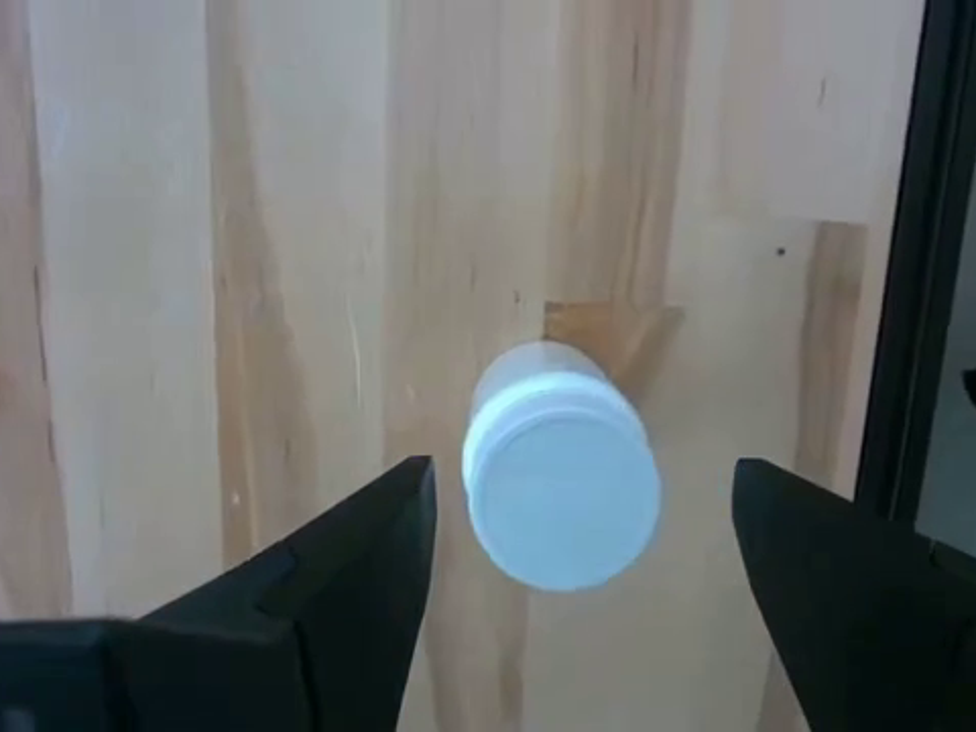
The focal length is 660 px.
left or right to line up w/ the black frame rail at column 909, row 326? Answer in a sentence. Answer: The black frame rail at column 909, row 326 is positioned to the gripper's right.
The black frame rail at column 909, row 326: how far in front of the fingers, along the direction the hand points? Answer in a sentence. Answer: The approach-axis offset between the TCP and the black frame rail at column 909, row 326 is 8.7 cm.
